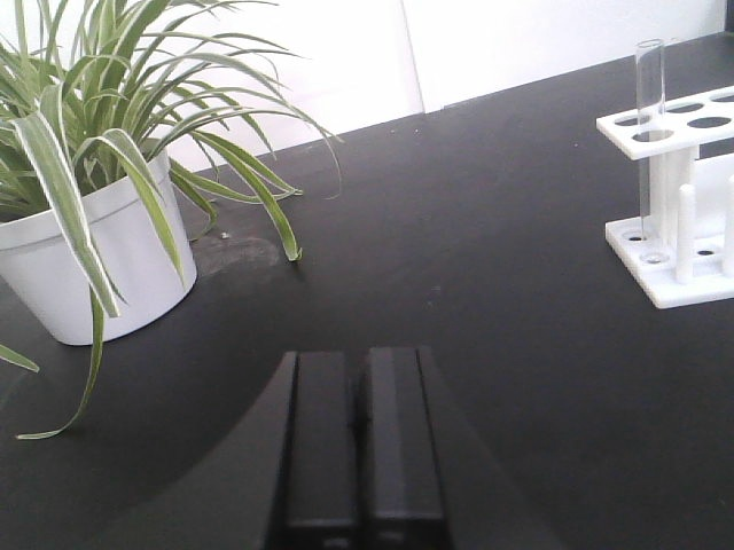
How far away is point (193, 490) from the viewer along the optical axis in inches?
2.96

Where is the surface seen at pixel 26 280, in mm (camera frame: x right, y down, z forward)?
(-258, 25, 447)

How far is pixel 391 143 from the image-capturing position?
76.1cm

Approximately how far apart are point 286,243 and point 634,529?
389mm

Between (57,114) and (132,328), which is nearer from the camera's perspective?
(57,114)

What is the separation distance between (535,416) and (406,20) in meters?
0.635

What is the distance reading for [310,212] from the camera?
24.48 inches

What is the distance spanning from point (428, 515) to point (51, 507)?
1.095 feet

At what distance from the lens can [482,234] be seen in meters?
0.483

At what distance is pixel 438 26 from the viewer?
31.31 inches

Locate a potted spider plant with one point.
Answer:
(98, 245)

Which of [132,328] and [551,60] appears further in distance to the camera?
[551,60]

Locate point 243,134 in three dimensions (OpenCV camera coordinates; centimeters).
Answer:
(-16.9, -17.3, 85.4)

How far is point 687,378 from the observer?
298mm

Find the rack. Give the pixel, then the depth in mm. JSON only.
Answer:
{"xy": [687, 189], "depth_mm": 340}

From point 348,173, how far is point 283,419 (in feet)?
2.032

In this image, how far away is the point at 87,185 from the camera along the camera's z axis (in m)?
0.429

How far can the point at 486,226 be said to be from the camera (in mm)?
494

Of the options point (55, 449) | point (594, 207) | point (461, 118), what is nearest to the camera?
point (55, 449)
